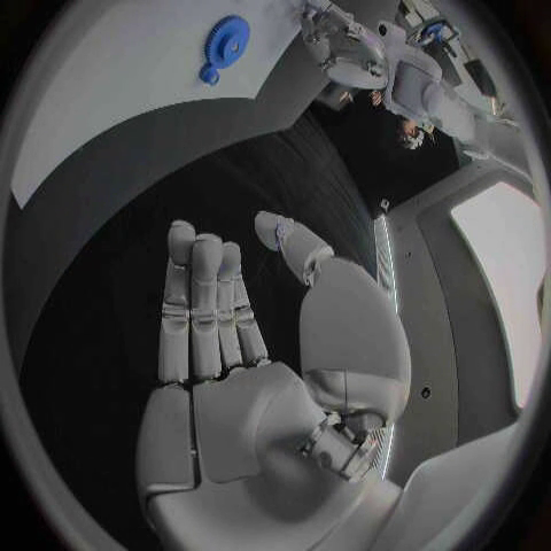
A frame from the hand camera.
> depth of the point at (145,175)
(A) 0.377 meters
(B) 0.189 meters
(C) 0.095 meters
B
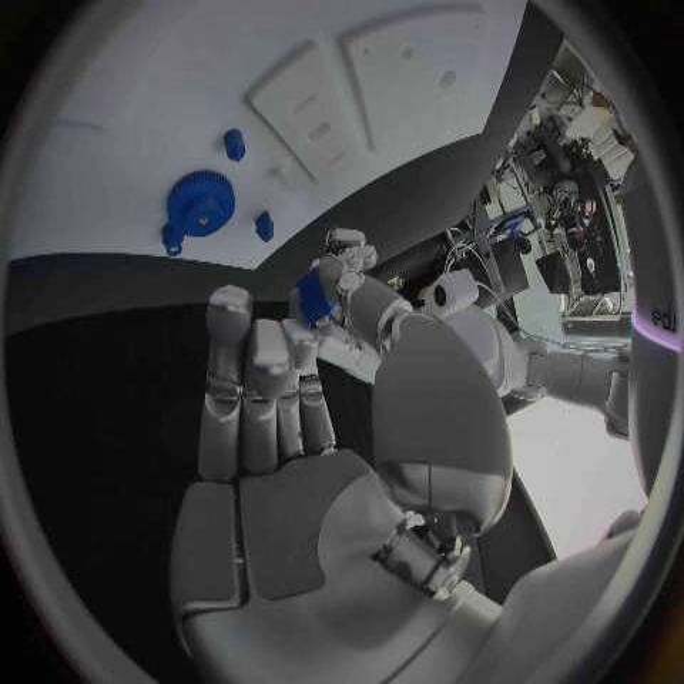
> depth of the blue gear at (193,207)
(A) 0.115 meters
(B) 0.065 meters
A
